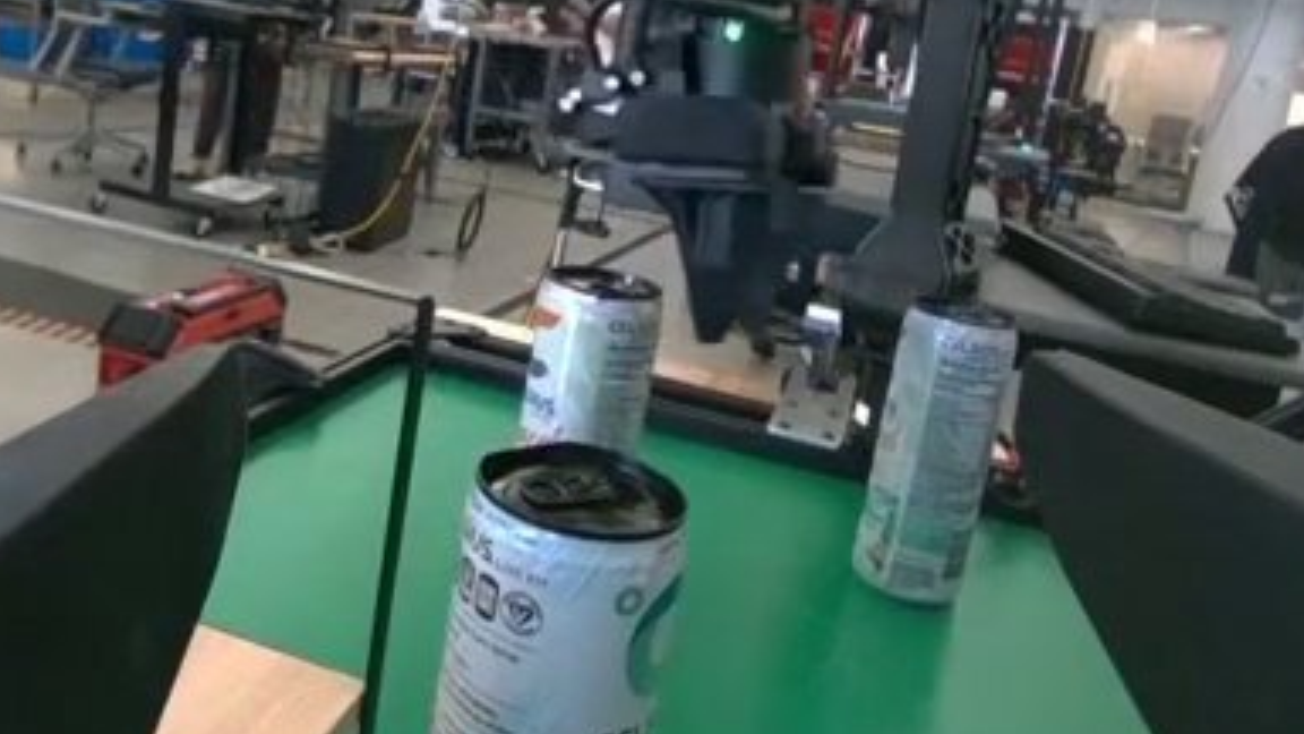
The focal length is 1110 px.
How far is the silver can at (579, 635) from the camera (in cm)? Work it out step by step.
Physical size ≈ 5.4 cm
Opposite edges: (449, 615), (667, 650)
Size in the image = √((667 - 449)² + (650 - 615)²) = 221 px
Depth = focal length × physical size / size in the image = 1110 × 5.4 / 221 = 27.1 cm
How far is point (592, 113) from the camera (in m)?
0.505
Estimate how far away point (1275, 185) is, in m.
4.030
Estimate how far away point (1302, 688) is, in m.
0.073
